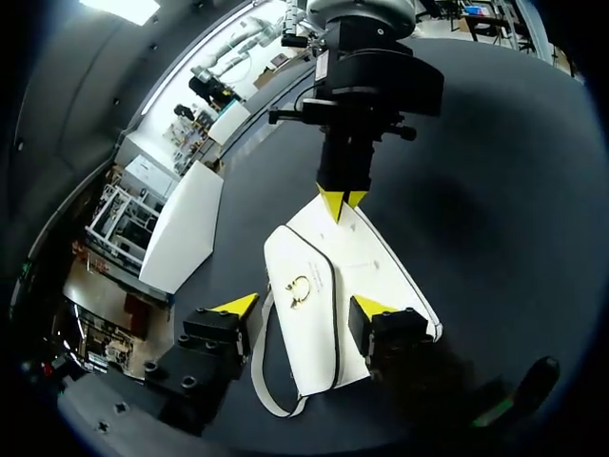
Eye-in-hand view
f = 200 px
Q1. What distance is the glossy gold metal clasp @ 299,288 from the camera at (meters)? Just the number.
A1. 0.192

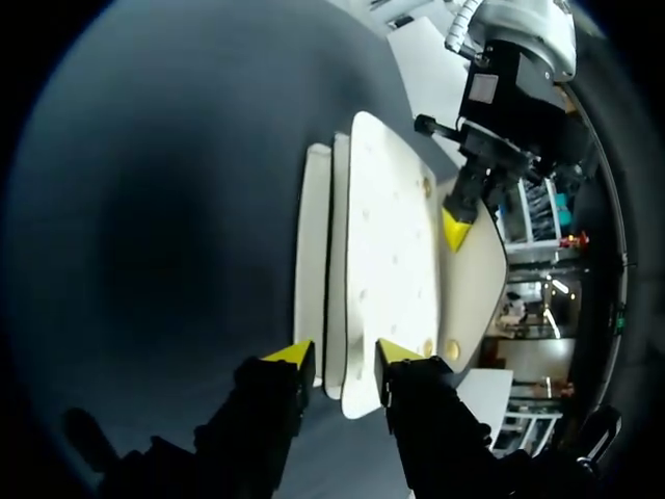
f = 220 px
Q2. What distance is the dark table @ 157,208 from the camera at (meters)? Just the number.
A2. 0.091

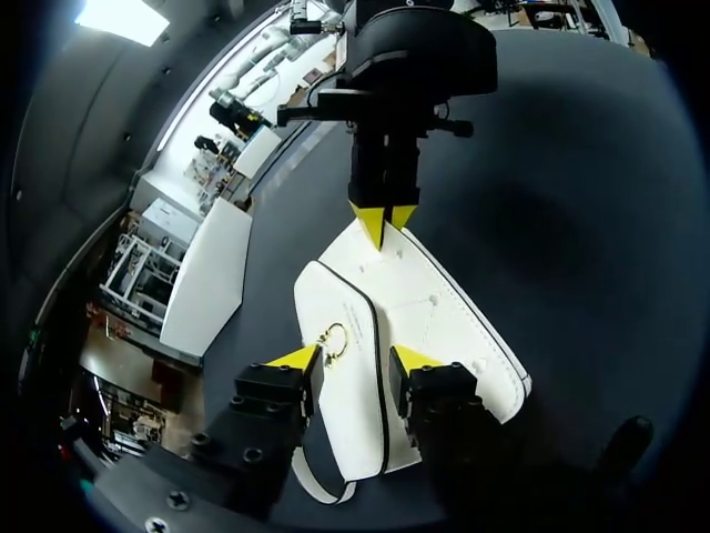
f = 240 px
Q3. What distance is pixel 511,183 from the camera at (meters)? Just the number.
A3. 0.183

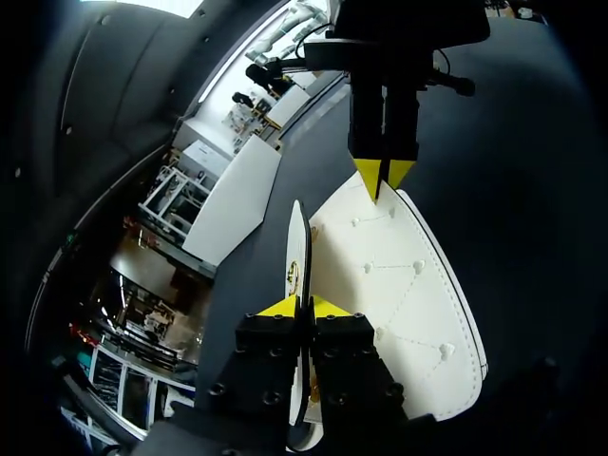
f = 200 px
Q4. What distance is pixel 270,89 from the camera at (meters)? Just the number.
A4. 3.952

